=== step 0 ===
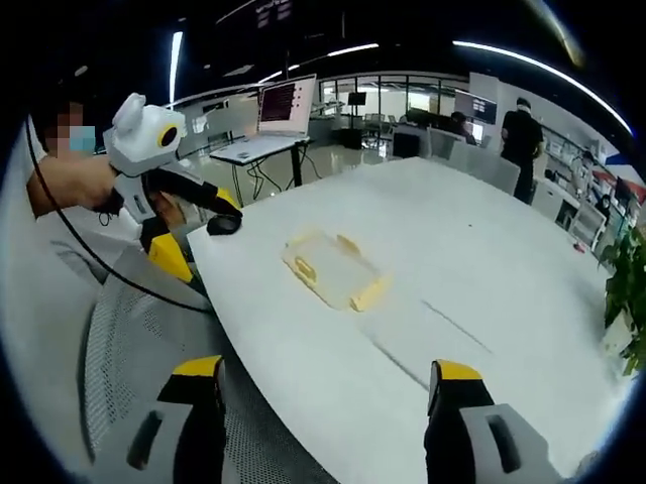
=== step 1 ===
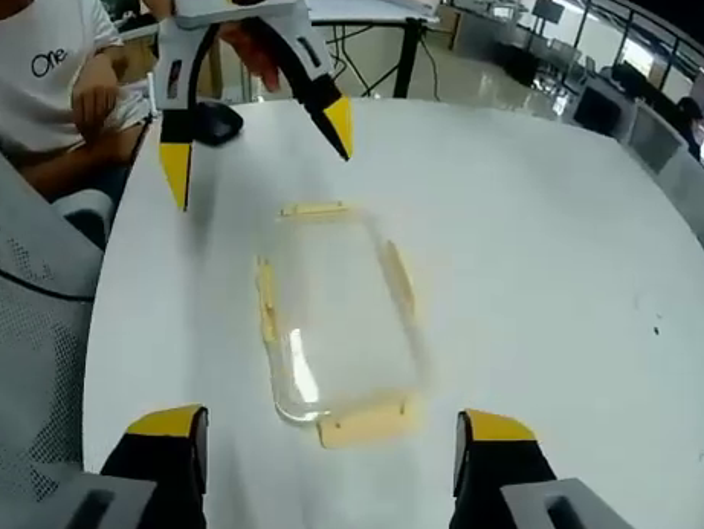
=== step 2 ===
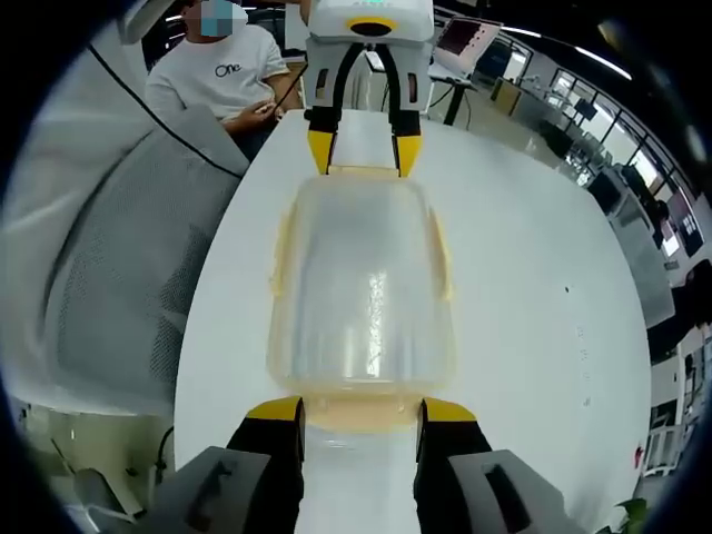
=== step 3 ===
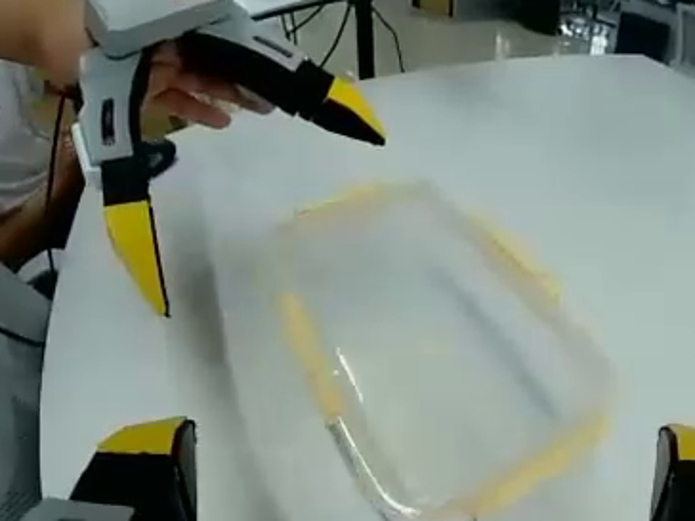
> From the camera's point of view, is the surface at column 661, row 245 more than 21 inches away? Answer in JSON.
{"answer": false}
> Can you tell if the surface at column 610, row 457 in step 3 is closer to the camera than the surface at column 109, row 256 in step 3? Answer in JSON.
{"answer": true}
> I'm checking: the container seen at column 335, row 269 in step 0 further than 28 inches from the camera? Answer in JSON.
{"answer": false}
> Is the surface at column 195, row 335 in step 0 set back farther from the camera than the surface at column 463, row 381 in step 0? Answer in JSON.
{"answer": true}
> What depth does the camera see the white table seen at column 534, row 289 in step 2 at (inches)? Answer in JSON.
{"answer_in": 11.6}
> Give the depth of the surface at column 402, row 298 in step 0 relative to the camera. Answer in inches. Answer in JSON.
{"answer_in": 12.3}
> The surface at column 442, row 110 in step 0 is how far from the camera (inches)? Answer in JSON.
{"answer_in": 156.3}
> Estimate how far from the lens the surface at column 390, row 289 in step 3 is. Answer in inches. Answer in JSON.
{"answer_in": 10.8}
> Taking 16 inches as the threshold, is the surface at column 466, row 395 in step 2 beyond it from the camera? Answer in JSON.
{"answer": false}
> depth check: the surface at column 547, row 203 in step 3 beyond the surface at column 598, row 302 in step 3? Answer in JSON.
{"answer": true}
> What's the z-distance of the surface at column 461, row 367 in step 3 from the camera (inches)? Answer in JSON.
{"answer_in": 8.9}
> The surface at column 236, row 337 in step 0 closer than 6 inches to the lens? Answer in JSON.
{"answer": false}
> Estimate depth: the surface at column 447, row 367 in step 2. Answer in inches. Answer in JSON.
{"answer_in": 9.0}
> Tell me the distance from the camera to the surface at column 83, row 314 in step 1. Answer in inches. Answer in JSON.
{"answer_in": 8.2}
